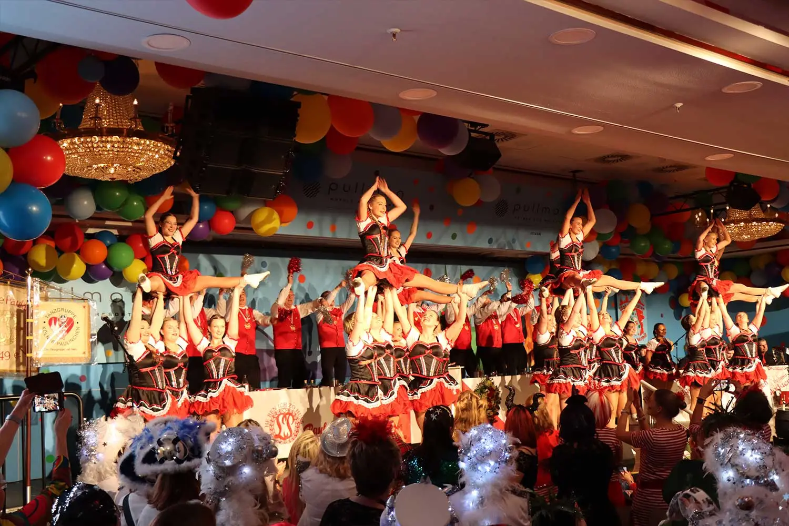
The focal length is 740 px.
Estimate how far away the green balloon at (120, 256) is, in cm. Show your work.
Opposite edges: (120, 242), (120, 271)
Physical span ~ 29.3 cm
Span in the image = 271 - 242 = 29 px
Depth = focal length * physical span / span in the image = 740 * 29.3 / 29 = 747.7 cm
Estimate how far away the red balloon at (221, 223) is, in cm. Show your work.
Opposite edges: (209, 221), (236, 221)
Physical span ~ 26.9 cm
Span in the image = 236 - 209 = 27 px
Depth = focal length * physical span / span in the image = 740 * 26.9 / 27 = 737.3 cm
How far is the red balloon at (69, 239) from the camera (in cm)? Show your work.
Opposite edges: (53, 237), (84, 237)
Physical span ~ 29.0 cm
Span in the image = 84 - 53 = 31 px
Depth = focal length * physical span / span in the image = 740 * 29.0 / 31 = 692.3 cm
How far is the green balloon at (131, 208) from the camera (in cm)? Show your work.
Opposite edges: (141, 196), (124, 220)
Physical span ~ 26.1 cm
Span in the image = sqrt((141 - 124)**2 + (220 - 196)**2) = 29 px
Depth = focal length * physical span / span in the image = 740 * 26.1 / 29 = 666.0 cm
